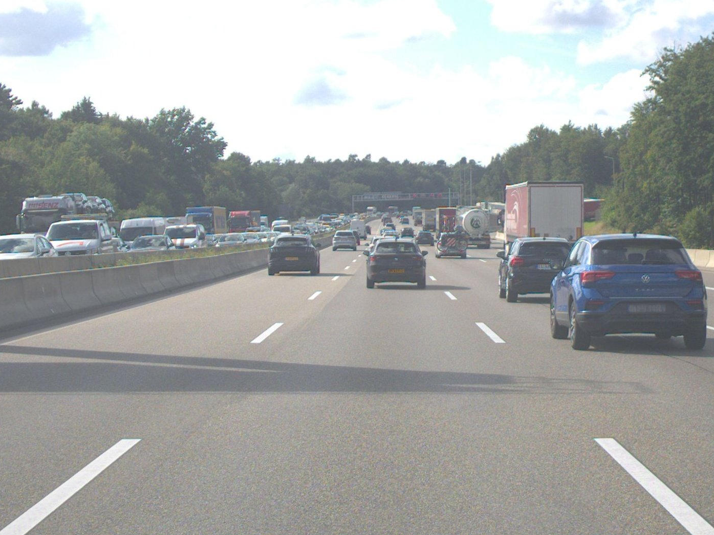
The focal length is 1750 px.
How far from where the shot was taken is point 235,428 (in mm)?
13982

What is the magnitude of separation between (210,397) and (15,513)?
6943 mm

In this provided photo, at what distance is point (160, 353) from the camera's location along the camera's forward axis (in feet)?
74.9

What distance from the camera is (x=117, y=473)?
1138 cm

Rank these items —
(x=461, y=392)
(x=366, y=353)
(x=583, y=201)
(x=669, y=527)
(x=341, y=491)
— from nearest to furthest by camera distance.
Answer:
(x=669, y=527)
(x=341, y=491)
(x=461, y=392)
(x=366, y=353)
(x=583, y=201)

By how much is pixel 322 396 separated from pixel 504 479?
5.99 meters

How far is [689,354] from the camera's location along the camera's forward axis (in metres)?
22.6

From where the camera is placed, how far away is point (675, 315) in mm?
21396

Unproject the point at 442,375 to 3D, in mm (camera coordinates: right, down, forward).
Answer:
(933, 1174, 19102)

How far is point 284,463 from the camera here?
11.7 metres

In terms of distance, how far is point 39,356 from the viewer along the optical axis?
22474 mm

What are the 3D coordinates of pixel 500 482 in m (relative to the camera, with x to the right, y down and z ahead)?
(0.89, 1.33, 10.90)

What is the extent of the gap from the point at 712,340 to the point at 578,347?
2.57 metres

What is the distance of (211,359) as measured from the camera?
2171cm

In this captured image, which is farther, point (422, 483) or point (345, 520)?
point (422, 483)

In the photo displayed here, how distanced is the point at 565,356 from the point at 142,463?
11044mm

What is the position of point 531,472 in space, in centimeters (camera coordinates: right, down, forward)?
(114, 133, 1142)

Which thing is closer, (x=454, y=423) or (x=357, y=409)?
(x=454, y=423)

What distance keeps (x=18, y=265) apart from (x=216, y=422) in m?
21.4

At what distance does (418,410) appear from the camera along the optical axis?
15.5m

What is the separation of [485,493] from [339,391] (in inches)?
272

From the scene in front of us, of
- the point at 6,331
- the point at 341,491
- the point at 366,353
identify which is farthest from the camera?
the point at 6,331

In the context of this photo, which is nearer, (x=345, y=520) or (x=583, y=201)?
(x=345, y=520)
